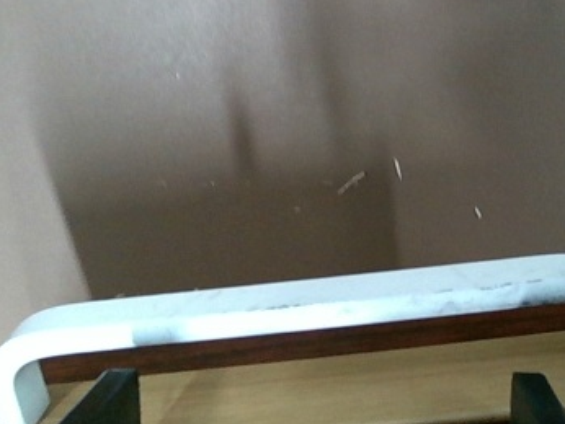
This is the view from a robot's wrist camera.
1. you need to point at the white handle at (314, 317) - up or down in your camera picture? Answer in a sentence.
Per the wrist feed, pointing the jaws at the white handle at (314, 317) needs a move up.
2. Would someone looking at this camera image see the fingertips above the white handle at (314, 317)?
No.
